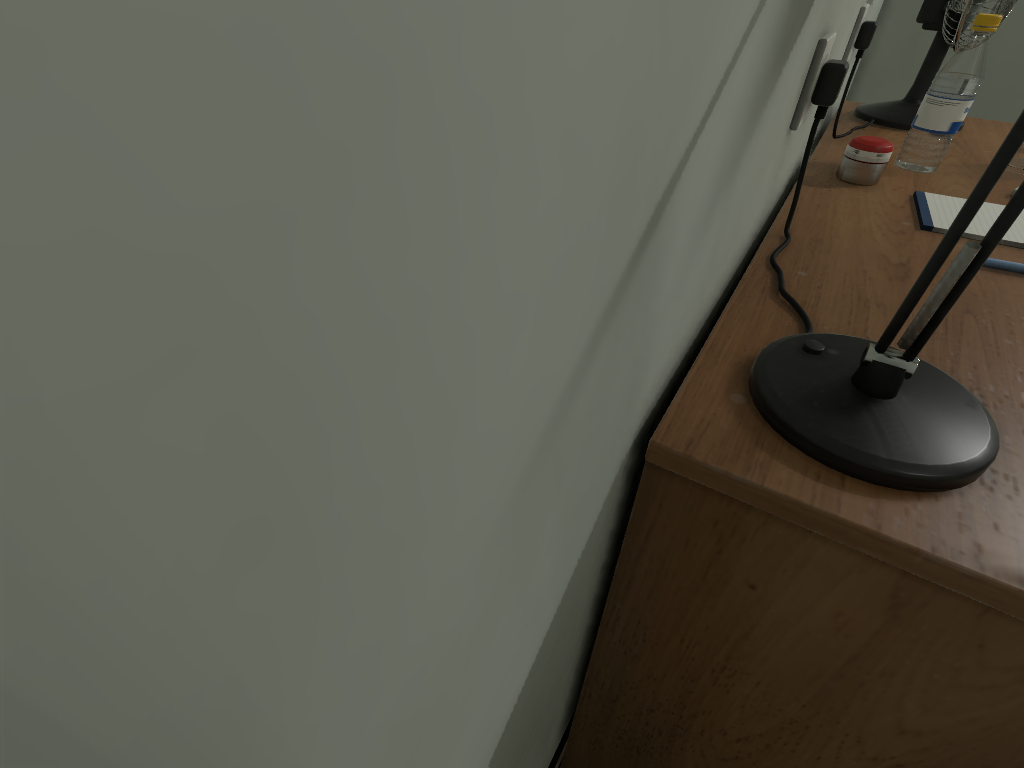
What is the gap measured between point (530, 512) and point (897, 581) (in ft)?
0.95

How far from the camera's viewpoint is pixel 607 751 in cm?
75.4

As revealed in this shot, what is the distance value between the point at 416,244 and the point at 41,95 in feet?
0.18

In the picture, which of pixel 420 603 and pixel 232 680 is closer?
pixel 232 680

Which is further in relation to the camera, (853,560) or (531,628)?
(853,560)

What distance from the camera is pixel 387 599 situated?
0.14m

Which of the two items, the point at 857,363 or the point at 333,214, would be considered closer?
the point at 333,214

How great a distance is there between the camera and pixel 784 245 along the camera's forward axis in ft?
2.10

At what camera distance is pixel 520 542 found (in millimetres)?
228

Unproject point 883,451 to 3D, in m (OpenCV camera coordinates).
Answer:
(0.250, 0.045, 0.359)

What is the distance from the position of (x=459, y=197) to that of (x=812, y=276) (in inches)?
23.76

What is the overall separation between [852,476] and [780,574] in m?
0.09

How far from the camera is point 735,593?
17.34 inches

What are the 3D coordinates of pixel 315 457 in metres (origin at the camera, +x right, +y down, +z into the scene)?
(-0.034, 0.013, 0.093)

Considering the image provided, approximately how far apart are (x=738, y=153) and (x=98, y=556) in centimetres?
39.6

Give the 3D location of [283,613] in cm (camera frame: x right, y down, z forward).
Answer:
(-4.3, 4.3, 10.0)

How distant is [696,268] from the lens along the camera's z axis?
1.227 ft

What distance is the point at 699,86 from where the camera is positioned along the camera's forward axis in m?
0.22

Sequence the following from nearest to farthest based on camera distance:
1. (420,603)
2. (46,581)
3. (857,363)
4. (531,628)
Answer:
(46,581), (420,603), (531,628), (857,363)

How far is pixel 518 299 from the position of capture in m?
0.14

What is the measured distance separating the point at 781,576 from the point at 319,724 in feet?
1.24

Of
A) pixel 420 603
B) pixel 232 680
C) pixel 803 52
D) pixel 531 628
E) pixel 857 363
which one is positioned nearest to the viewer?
pixel 232 680

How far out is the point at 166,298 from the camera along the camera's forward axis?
0.06 metres
